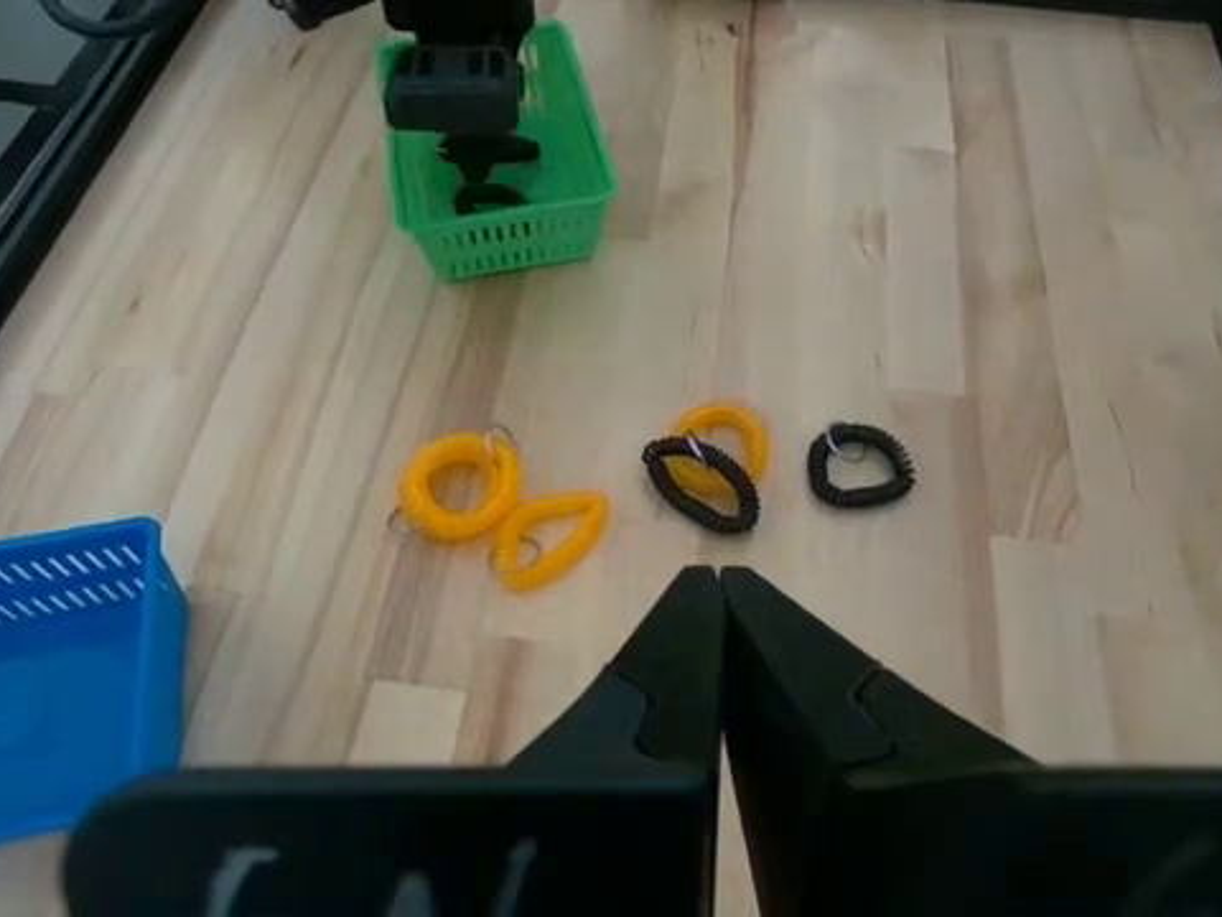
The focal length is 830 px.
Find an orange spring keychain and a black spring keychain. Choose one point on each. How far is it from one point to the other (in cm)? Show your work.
Orange spring keychain: pixel (467, 449), depth ≈ 39.7 cm
Black spring keychain: pixel (846, 434), depth ≈ 41.5 cm
Offset across the image ≈ 18.7 cm
Depth offset = 41.5 - 39.7 = 1.8 cm
Straight-line distance = √(offset across the image² + depth offset²) = √(18.7² + 1.8²) = 18.8 cm
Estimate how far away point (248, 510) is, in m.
0.395
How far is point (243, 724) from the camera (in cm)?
34.7
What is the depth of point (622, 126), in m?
0.535
